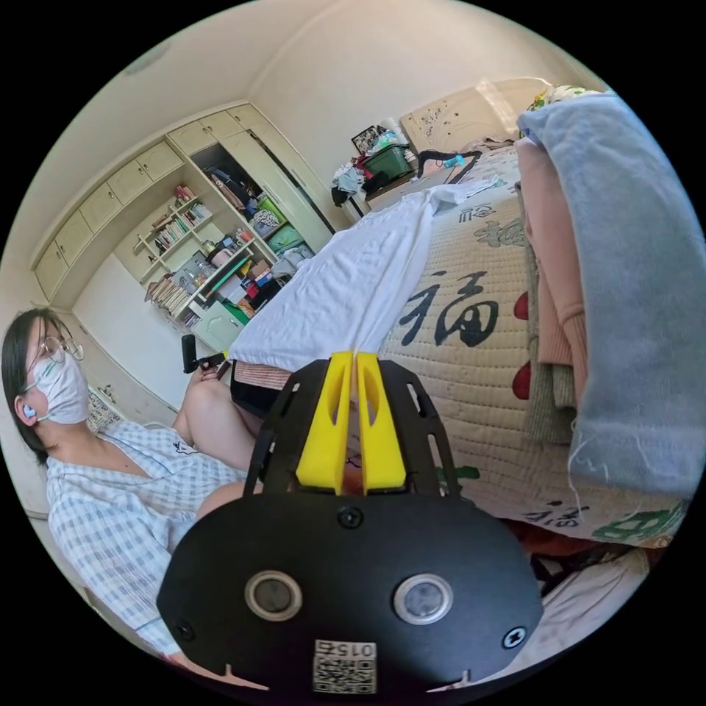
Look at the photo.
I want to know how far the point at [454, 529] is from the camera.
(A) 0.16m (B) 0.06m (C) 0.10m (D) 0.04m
(D) 0.04m
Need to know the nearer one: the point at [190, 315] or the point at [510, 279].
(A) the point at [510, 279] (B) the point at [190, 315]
(A) the point at [510, 279]
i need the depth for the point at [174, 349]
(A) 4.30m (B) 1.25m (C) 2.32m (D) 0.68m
(C) 2.32m
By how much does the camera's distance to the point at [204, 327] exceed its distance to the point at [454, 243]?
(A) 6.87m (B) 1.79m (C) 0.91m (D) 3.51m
(B) 1.79m
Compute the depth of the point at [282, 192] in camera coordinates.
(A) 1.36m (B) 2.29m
(B) 2.29m
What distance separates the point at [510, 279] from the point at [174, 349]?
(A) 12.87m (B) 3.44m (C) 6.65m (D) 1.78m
(B) 3.44m
